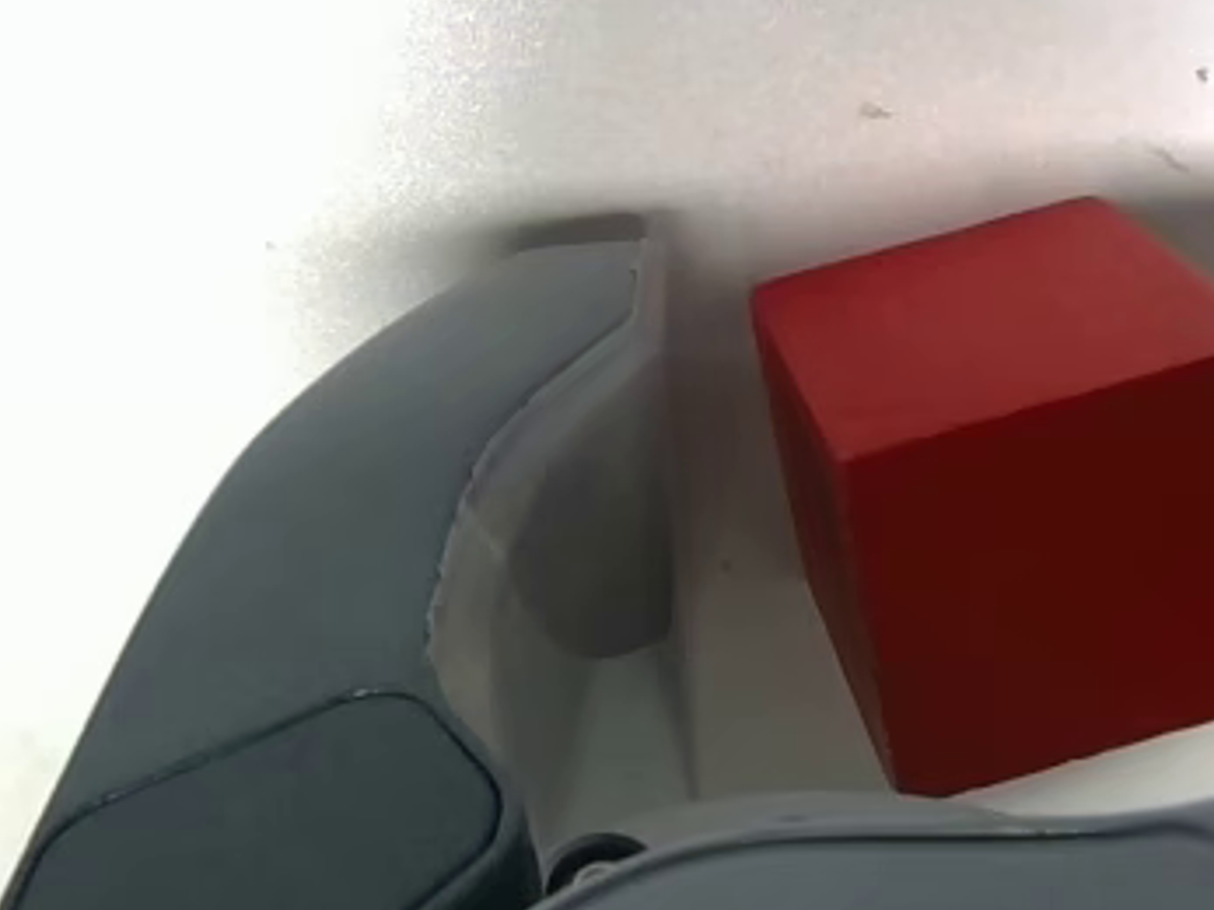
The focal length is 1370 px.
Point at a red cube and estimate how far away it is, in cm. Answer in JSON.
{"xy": [1026, 481], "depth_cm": 11.8}
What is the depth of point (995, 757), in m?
0.129
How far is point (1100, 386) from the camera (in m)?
0.116
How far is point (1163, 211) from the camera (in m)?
0.152
